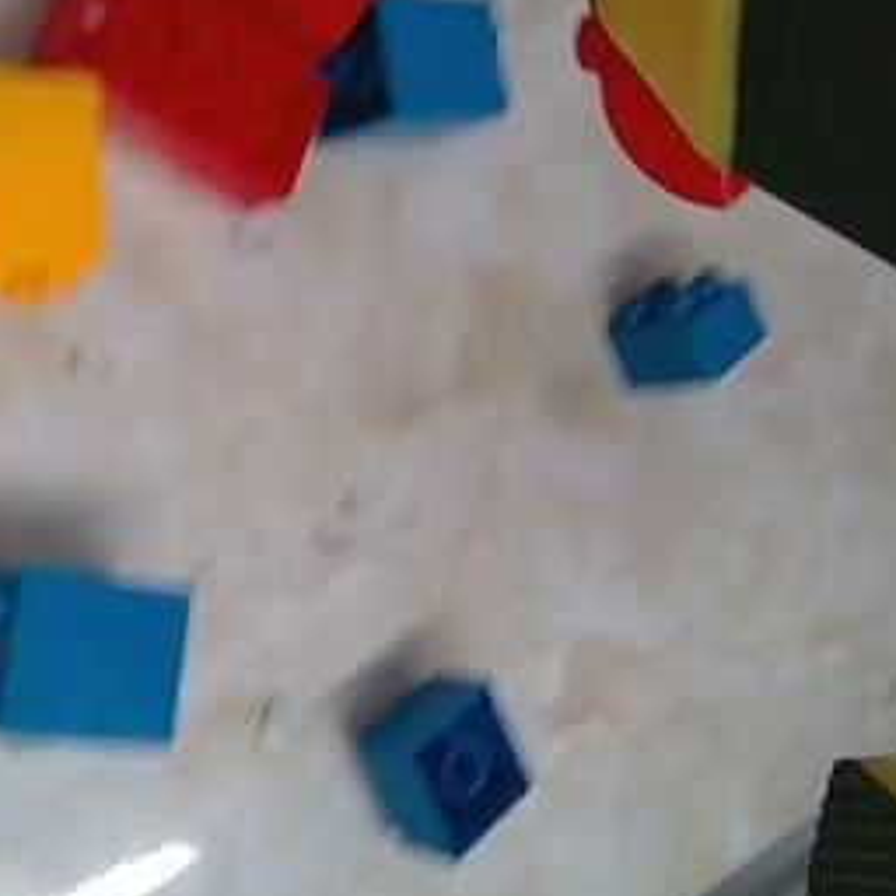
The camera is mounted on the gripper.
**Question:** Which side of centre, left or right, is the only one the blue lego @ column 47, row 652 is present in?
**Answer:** left

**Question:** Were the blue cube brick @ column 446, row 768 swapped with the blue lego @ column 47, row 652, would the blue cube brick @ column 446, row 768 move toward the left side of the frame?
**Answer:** yes

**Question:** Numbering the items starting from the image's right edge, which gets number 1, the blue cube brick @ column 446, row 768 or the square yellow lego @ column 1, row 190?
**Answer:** the blue cube brick

